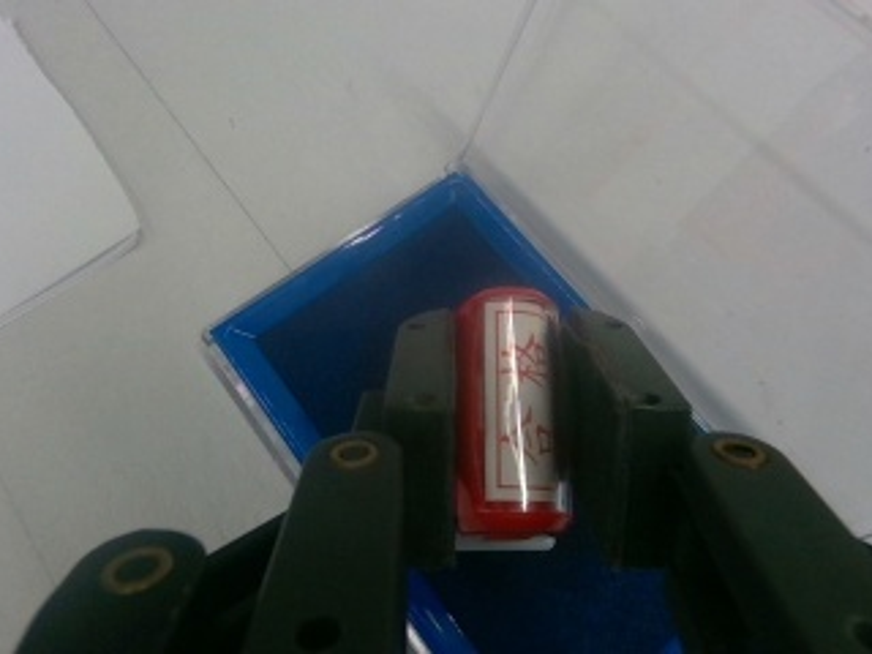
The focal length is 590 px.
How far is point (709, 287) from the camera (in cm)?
17.8
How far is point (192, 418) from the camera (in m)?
0.158
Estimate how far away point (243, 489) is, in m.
0.153
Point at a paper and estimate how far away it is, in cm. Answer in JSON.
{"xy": [6, 211], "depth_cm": 17.7}
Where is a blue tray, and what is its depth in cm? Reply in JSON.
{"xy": [303, 347], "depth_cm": 15.0}
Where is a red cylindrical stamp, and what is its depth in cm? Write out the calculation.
Position in the image: (510, 486)
Edges: (513, 287), (513, 535)
Apparent size = 535 − 287 = 248 px
Physical size ≈ 3.8 cm
Depth = focal length × physical size / apparent size = 590 × 3.8 / 248 = 9.0 cm
